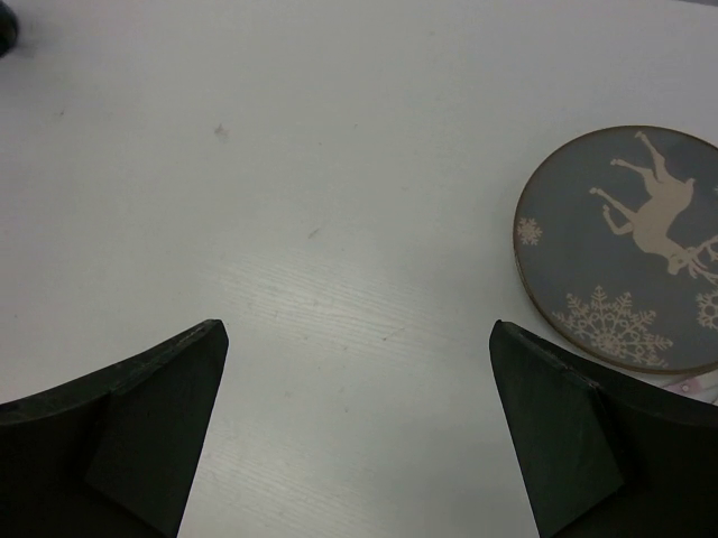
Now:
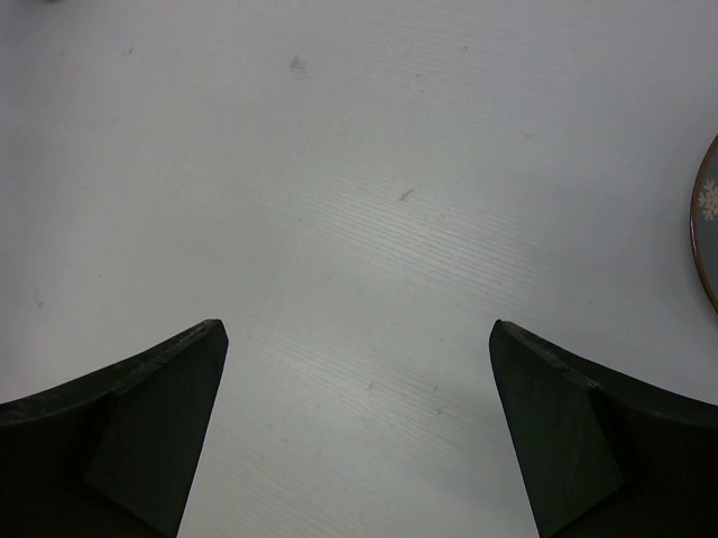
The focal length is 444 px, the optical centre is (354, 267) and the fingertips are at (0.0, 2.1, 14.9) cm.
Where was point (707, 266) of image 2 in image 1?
[530, 282]
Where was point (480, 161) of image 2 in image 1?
[369, 208]
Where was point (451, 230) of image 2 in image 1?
[350, 260]
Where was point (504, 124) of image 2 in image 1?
[386, 180]
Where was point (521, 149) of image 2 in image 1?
[399, 198]
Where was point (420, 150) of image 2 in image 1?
[322, 199]
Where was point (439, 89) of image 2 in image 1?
[335, 153]
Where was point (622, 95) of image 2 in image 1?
[465, 161]
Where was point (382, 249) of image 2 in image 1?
[294, 277]
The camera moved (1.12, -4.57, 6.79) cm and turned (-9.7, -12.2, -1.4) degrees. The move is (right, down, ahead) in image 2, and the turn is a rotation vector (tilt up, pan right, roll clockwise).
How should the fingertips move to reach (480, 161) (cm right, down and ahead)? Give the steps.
In image 1: (369, 208)
Lens distortion: small
Without the rotation = (369, 208) rotated by (9.7, 12.2, 1.4) degrees = (471, 127)
Parallax in y = 127 - 161 = -34 px
Pixels from centre = 127 - 267 = -140 px
Depth = (focal length * move down - pixels from centre * move ahead) / parallax = (444 * (-4.57) - (-140) * 6.79) / (-34) = (-2029.08 - (-950.6)) / (-34) = -1078.48 / (-34) = 31.7 cm
Right of the camera = (x - centre x) * depth / focal length = (480 - 354) * 31.7 / 444 = 9.0 cm
Down from the camera = (y - centre y) * depth / focal length = (161 - 267) * 31.7 / 444 = -7.6 cm
From the fingertips = (right, down, depth) - fingertips = (9.0, -7.6, 31.7) - (0.0, 2.1, 14.9) = (9.0, -9.7, 16.8) cm
Between the fingers? no
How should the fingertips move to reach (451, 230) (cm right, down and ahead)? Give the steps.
In image 1: (350, 260)
Lens distortion: small
Without the rotation = (350, 260) rotated by (9.7, 12.2, 1.4) degrees = (448, 184)
Parallax in y = 184 - 230 = -46 px
Pixels from centre = 184 - 267 = -83 px
Depth = (focal length * move down - pixels from centre * move ahead) / parallax = (444 * (-4.57) - (-83) * 6.79) / (-46) = (-2029.08 - (-563.57)) / (-46) = -1465.51 / (-46) = 31.9 cm
Right of the camera = (x - centre x) * depth / focal length = (451 - 354) * 31.9 / 444 = 7.0 cm
Down from the camera = (y - centre y) * depth / focal length = (230 - 267) * 31.9 / 444 = -2.7 cm
From the fingertips = (right, down, depth) - fingertips = (7.0, -2.7, 31.9) - (0.0, 2.1, 14.9) = (7.0, -4.8, 17.0) cm
Between the fingers? no
